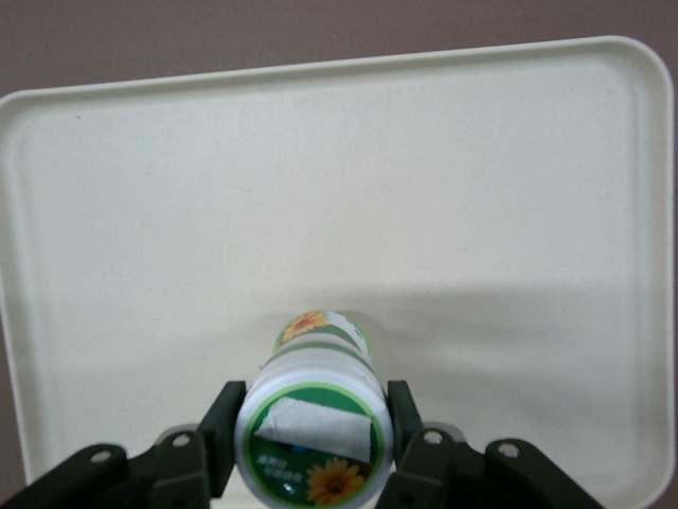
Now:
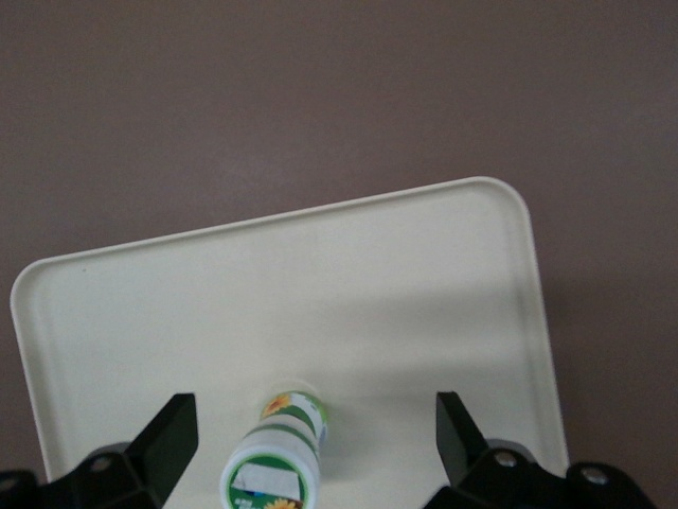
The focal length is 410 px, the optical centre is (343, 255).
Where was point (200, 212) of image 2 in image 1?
[238, 52]
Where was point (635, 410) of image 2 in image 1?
out of view
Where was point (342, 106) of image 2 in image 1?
out of view
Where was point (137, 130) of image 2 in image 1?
out of view
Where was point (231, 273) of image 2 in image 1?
[272, 136]
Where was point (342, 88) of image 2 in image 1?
out of view
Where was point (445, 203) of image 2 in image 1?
[562, 70]
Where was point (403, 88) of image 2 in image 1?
out of view
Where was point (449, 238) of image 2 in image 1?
[561, 117]
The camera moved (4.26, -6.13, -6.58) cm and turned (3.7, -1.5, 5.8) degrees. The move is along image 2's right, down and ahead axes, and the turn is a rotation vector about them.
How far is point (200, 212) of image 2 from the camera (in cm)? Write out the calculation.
Match in image 1: (238, 52)
Lens distortion: small
With the camera's turn undone = (238, 52) rotated by (-3.7, 1.5, -5.8) degrees = (234, 96)
Shift in y = 96 - 212 = -116 px
Pixels from centre = 96 - 255 = -159 px
Depth = (focal length · move down - pixels from centre · move ahead) / shift = (410 · (-6.13) - (-159) · (-6.58)) / (-116) = (-2513.3 - 1046.22) / (-116) = -3559.52 / (-116) = 30.7 cm
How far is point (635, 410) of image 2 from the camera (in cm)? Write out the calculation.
Match in image 1: out of view, so can't triangulate
Depth ≈ 29.1 cm
